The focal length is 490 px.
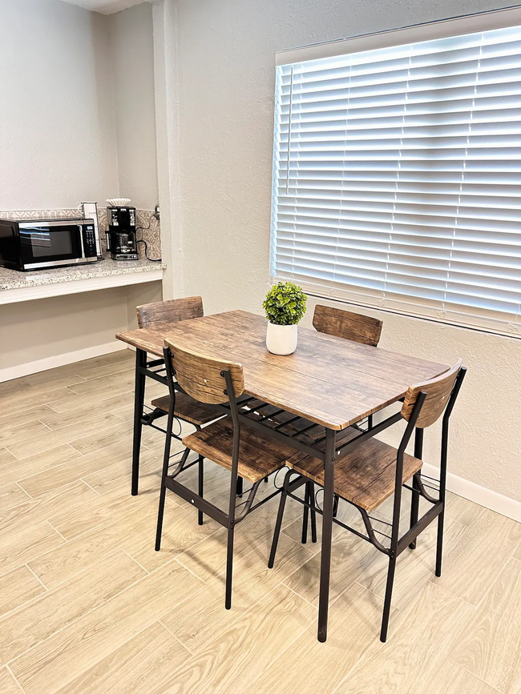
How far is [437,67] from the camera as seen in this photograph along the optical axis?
228 cm

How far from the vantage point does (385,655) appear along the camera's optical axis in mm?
1661

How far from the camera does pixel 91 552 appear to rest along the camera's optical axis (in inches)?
81.8

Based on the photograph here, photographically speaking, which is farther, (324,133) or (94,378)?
(94,378)

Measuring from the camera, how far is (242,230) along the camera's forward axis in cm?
336

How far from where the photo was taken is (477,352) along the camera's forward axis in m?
2.38

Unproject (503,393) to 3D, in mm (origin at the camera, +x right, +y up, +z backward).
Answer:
(1153, -220, -2340)

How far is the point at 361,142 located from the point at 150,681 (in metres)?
2.56

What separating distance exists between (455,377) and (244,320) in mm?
1169

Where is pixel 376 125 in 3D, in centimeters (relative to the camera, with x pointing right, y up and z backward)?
(60, 114, -255)

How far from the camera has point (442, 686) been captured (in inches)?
61.6

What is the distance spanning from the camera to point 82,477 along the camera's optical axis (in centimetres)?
259

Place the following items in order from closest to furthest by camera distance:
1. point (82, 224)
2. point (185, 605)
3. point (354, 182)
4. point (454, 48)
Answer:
point (185, 605)
point (454, 48)
point (354, 182)
point (82, 224)

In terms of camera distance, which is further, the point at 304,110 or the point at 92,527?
the point at 304,110

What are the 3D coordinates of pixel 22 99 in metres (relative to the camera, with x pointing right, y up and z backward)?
(-1.71, 1.77, -3.53)

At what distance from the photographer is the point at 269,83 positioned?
2984mm

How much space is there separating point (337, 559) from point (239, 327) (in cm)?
113

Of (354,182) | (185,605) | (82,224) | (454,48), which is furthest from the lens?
(82,224)

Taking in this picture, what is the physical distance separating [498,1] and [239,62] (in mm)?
1589

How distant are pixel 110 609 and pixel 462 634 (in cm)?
127

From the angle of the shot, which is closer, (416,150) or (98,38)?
(416,150)

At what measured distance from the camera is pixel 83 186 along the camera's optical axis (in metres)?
4.04

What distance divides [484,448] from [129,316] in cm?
316
